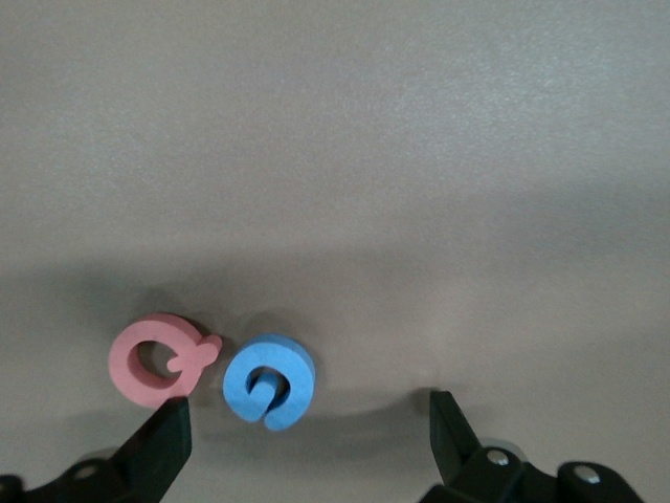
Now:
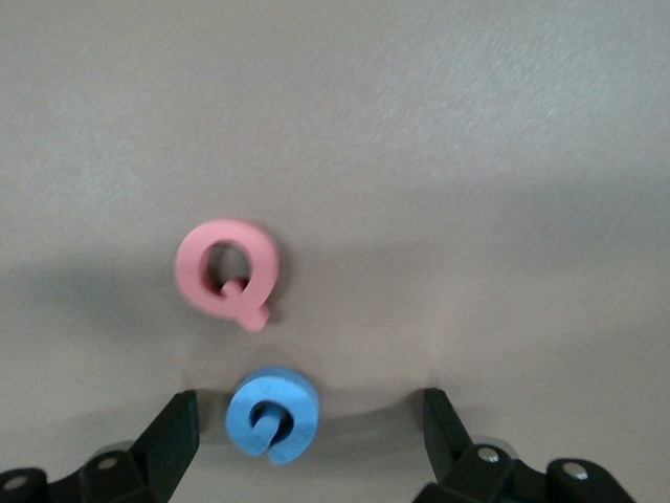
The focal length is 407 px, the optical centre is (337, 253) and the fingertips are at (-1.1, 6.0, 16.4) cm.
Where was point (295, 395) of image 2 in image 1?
[292, 361]
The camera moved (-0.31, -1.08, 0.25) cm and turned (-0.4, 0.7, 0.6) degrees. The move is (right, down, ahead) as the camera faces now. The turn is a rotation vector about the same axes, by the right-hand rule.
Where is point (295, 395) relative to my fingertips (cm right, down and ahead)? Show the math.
Same point in image 1: (292, 361)
Lens distortion: small
Without the rotation = (292, 361) rotated by (0.4, -0.7, -0.6) degrees = (288, 359)
Shift in y = 359 - 395 = -36 px
Pixels from centre = 359 - 253 = 106 px
Depth = (focal length · move down - pixels from centre · move ahead) / shift = (407 · (-1.08) - 106 · 0.25) / (-36) = (-439.56 - 26.5) / (-36) = -466.06 / (-36) = 12.9 cm
Right of the camera = (x - centre x) · depth / focal length = (295 - 337) · 12.9 / 407 = -1.3 cm
Down from the camera = (y - centre y) · depth / focal length = (395 - 253) · 12.9 / 407 = 4.5 cm
Offset = (right, down, depth) - fingertips = (-1.3, 4.5, 12.9) - (-1.1, 6.0, 16.4) = (-0.2, -1.5, -3.5) cm
Between the fingers? no
